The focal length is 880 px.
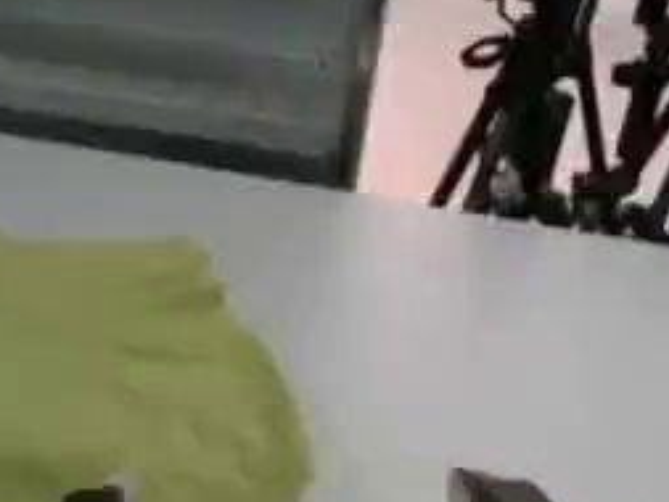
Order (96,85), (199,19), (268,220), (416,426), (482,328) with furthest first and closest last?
(199,19) > (96,85) > (268,220) > (482,328) > (416,426)

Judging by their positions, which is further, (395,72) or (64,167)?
(395,72)

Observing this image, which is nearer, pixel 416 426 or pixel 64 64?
pixel 416 426

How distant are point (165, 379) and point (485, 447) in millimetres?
141

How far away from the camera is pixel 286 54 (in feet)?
4.74

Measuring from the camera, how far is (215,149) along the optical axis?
1.47 metres

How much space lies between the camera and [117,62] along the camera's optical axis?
1.29 metres

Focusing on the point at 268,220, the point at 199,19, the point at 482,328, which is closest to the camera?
the point at 482,328

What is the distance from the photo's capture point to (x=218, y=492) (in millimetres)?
307

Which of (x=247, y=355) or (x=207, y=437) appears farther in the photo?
(x=247, y=355)

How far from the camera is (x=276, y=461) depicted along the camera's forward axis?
330mm

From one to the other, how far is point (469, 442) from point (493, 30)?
1.19 meters

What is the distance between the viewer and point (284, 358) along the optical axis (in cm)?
42.1

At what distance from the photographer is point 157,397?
360 mm

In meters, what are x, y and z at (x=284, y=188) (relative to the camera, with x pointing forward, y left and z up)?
(0.665, 0.039, 0.046)

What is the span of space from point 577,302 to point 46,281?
12.46 inches

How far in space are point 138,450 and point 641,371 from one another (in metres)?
0.28

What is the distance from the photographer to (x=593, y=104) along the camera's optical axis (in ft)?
4.13

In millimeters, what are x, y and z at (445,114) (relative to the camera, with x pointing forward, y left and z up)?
(1509, -184, 226)

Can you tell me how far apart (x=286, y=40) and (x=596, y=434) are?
3.719 feet

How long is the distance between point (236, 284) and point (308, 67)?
99.5 centimetres

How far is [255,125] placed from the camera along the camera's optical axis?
1.12 m

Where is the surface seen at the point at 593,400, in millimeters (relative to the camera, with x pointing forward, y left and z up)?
(431, -126, -73)
